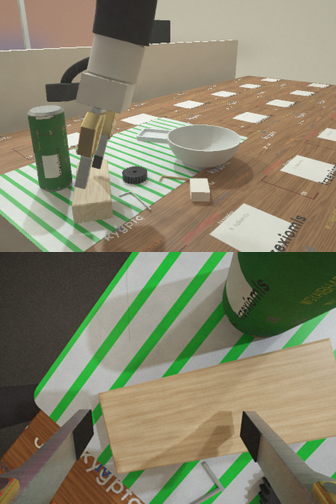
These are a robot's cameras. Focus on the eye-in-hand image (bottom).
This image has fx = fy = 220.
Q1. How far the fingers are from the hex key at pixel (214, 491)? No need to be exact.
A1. 3in

